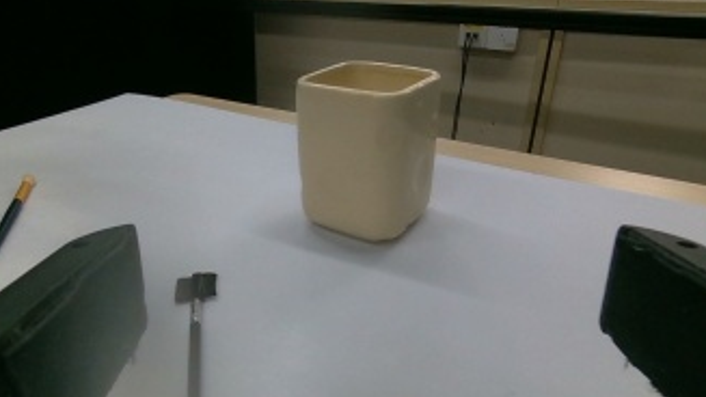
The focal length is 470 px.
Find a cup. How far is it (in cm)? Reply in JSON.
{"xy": [365, 102], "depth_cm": 28.5}
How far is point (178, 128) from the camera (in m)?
0.570
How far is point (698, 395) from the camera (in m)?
0.070
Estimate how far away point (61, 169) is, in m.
0.466
